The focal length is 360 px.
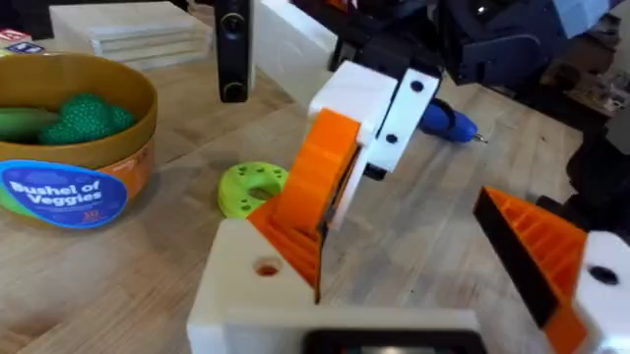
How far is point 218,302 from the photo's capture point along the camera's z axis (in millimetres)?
96

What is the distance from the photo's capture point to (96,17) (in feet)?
1.65

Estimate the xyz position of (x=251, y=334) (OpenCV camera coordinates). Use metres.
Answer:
(-0.015, 0.038, 0.088)

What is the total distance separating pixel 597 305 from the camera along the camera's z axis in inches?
3.84

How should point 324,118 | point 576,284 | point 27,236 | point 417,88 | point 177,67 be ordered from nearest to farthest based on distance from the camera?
point 576,284 → point 324,118 → point 417,88 → point 27,236 → point 177,67

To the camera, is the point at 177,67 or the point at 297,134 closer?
the point at 297,134

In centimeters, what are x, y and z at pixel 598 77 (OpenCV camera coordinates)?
(129.1, -46.8, 161.7)

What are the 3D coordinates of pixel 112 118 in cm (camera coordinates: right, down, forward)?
(-15.2, -4.7, 27.3)

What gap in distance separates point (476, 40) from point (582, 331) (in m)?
0.20

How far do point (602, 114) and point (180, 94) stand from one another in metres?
1.77

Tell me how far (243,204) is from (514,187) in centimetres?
41.9

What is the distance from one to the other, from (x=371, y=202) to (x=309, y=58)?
0.22 metres

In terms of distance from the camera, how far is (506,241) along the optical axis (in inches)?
5.46

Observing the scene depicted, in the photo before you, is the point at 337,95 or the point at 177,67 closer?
the point at 337,95

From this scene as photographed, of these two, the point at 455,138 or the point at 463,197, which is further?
the point at 455,138

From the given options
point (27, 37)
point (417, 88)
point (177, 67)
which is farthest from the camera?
point (177, 67)

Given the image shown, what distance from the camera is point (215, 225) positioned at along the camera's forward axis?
34.1 centimetres

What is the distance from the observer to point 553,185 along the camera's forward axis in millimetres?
575

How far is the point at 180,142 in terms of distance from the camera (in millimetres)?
421

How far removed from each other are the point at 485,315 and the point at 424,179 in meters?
0.20

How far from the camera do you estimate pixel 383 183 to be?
46.1 cm

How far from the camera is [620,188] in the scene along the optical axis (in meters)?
0.34

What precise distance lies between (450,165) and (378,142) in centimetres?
35.1
